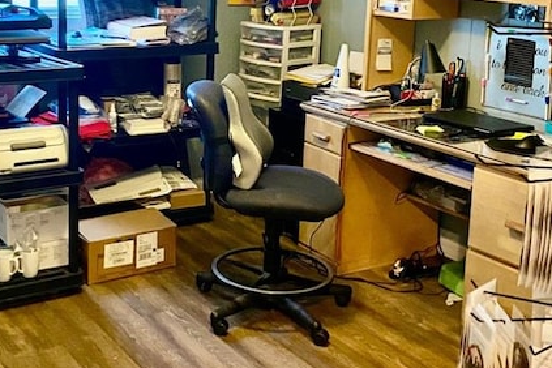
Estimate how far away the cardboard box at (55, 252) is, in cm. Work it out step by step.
Opposite edges: (52, 239), (52, 269)
True size ≈ 12.3 cm
Size in pixels = 269 - 239 = 30 px
Focal length ≈ 850 px
Depth = focal length × true size / size in pixels = 850 × 12.3 / 30 = 348.5 cm
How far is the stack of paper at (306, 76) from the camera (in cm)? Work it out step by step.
Opposite edges: (284, 77), (333, 74)
True size ≈ 25.3 cm
Size in pixels = √((333 - 284)² + (77 - 74)²) = 49 px
Depth = focal length × true size / size in pixels = 850 × 25.3 / 49 = 438.9 cm
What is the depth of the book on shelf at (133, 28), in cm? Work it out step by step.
Opposite edges: (106, 31), (167, 28)
True size ≈ 29.1 cm
Size in pixels = √((167 - 106)² + (31 - 28)²) = 61 px
Depth = focal length × true size / size in pixels = 850 × 29.1 / 61 = 405.5 cm
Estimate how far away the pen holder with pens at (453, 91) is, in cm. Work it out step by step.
Opposite edges: (458, 72), (458, 110)
True size ≈ 16.6 cm
Size in pixels = 110 - 72 = 38 px
Depth = focal length × true size / size in pixels = 850 × 16.6 / 38 = 371.3 cm
